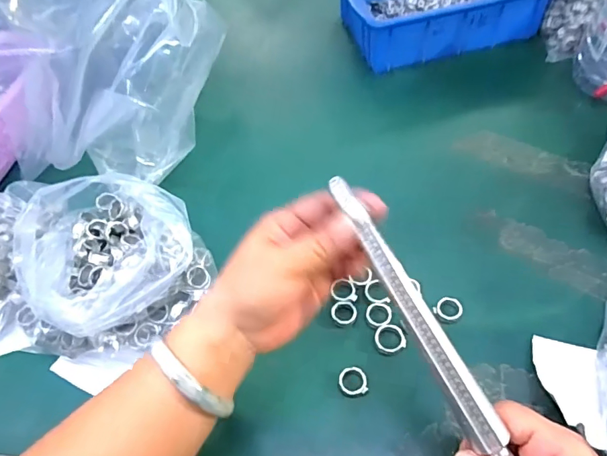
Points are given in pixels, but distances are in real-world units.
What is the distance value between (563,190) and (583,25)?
0.233 metres

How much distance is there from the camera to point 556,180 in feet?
1.464

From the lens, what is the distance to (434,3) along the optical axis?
0.599 metres

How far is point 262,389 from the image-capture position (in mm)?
353

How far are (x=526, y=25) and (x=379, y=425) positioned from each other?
509 millimetres

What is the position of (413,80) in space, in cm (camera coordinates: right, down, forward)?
(13.7, -18.2, 55.9)

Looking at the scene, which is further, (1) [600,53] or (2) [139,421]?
(1) [600,53]

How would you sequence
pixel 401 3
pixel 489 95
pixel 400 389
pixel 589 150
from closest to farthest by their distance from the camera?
1. pixel 400 389
2. pixel 589 150
3. pixel 489 95
4. pixel 401 3

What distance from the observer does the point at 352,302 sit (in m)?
0.381

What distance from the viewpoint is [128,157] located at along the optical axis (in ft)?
1.629

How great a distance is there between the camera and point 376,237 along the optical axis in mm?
270

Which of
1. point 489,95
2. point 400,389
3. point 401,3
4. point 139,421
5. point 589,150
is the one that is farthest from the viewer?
point 401,3

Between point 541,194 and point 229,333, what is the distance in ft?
1.105

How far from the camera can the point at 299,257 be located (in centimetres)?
26.4

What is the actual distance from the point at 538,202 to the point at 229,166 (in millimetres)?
314

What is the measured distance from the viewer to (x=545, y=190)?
0.439 meters

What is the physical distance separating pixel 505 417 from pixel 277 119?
0.375 meters

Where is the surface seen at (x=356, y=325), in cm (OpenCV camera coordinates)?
(4.4, 8.1, 37.2)

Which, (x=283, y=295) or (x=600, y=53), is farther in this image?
(x=600, y=53)

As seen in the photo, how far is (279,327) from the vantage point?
0.282 metres

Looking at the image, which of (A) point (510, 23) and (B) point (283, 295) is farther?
(A) point (510, 23)

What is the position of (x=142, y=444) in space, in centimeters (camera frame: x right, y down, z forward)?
(-9.0, 12.1, 25.2)

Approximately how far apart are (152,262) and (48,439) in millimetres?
139
